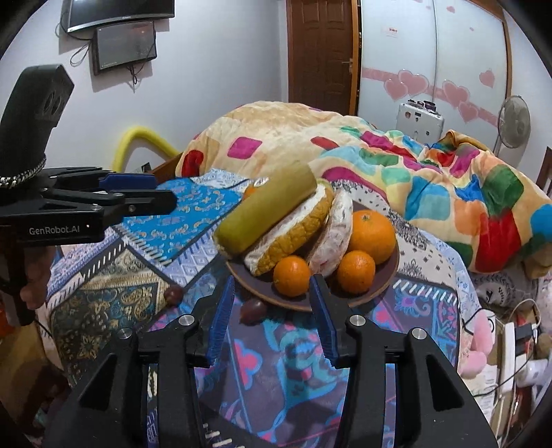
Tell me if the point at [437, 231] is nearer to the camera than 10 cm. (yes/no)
no
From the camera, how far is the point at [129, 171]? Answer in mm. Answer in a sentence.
Seen from the camera, the point at [129, 171] lies at a depth of 1082 mm.
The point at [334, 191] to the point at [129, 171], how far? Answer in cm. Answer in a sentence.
In the real scene, the point at [334, 191] and the point at [129, 171] are separated by 131.2 cm, point to point.
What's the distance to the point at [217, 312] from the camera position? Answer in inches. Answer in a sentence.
The point at [217, 312] appears at a camera distance of 3.3 in.
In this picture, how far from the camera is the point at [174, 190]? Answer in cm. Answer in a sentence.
From the viewpoint of this photo, the point at [174, 190] is 35.8 cm away.
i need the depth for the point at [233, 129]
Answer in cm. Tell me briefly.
The point at [233, 129] is at a depth of 64.8 cm.
